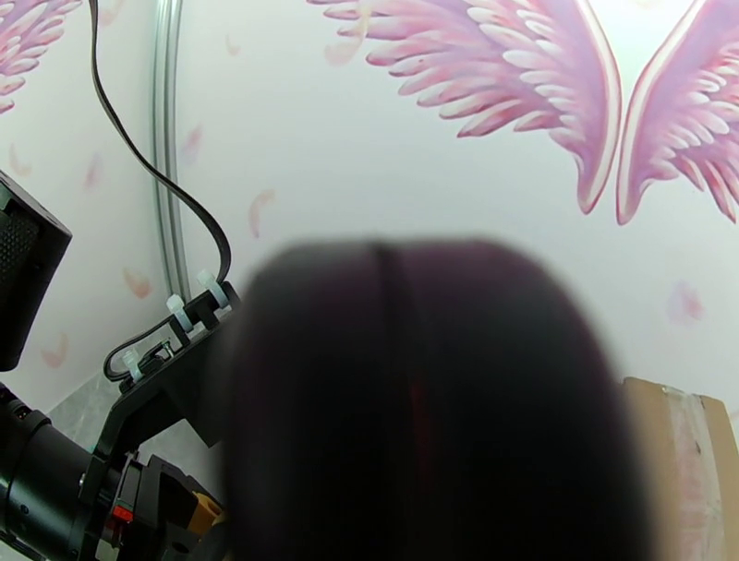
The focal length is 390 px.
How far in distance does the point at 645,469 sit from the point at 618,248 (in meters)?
0.23

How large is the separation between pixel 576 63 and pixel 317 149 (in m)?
0.30

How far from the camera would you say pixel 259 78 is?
418mm

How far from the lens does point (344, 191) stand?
0.44m

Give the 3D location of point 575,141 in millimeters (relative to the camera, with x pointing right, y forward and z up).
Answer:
(187, 320, 136)

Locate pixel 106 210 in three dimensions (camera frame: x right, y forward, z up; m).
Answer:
(-0.403, 0.452, 0.106)

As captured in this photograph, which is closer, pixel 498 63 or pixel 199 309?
pixel 199 309

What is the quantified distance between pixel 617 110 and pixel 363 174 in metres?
0.28

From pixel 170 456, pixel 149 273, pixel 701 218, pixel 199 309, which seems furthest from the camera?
pixel 149 273

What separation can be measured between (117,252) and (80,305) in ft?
0.34

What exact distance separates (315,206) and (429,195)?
0.466 ft

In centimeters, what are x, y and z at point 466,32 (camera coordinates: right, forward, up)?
(8.4, 31.7, 24.8)

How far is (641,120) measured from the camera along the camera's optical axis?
28.2 centimetres

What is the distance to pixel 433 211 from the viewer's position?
16.00 inches

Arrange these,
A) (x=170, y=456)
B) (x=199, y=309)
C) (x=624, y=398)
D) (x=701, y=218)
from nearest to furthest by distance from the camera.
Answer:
(x=199, y=309) < (x=624, y=398) < (x=701, y=218) < (x=170, y=456)

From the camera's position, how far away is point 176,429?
0.38 metres

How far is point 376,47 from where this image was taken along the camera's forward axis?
1.167ft

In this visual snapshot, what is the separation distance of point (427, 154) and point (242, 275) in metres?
0.33

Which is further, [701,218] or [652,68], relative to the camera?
[701,218]

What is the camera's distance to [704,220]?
28.5 centimetres

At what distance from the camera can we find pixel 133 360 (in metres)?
0.11

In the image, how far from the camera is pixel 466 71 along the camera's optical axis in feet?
1.10

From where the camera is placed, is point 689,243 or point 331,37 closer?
point 689,243
